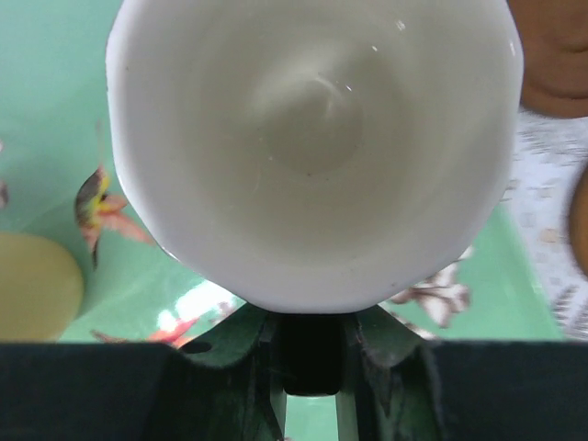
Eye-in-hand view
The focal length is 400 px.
<question>how far away is pixel (482, 268) from the camera in this shot
a) 15.6 centimetres
b) 23.1 centimetres
c) 10.5 centimetres
d) 34.1 centimetres</question>
<answer>b) 23.1 centimetres</answer>
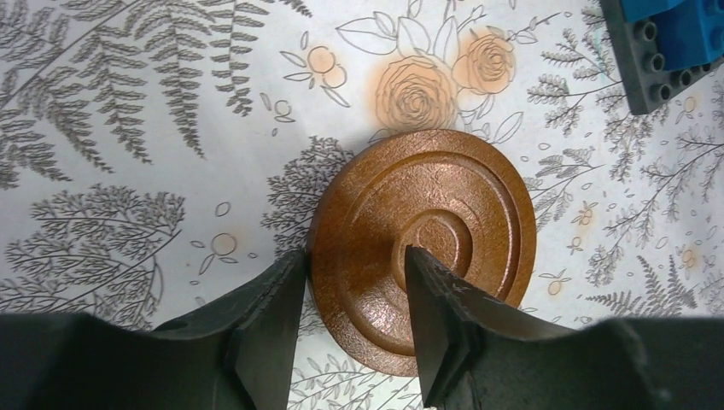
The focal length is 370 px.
<question>how far away is pixel (662, 289) from the camera in this shot
a) 68.0 centimetres
b) 22.7 centimetres
c) 13.1 centimetres
d) 39.3 centimetres</question>
<answer>b) 22.7 centimetres</answer>
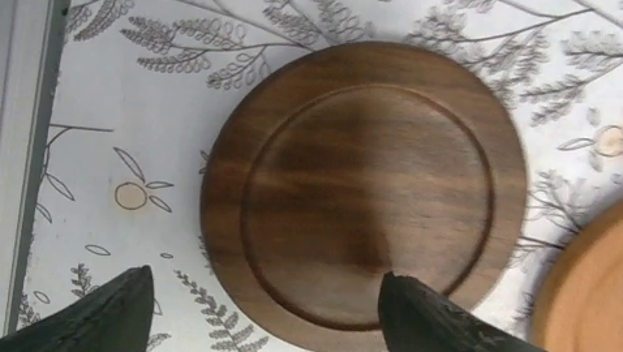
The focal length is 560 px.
<question>how far away is pixel (395, 140) from the camera in this shot
a) 14.9 centimetres
b) 22.5 centimetres</question>
<answer>a) 14.9 centimetres</answer>
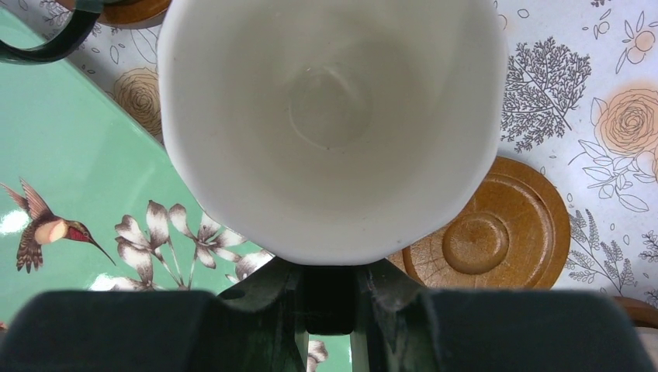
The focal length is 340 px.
<question>how far away is pixel (19, 188) from the camera in this shot
a) 12.0 centimetres
b) 21.1 centimetres
c) 65.1 centimetres
d) 37.1 centimetres</question>
<answer>b) 21.1 centimetres</answer>
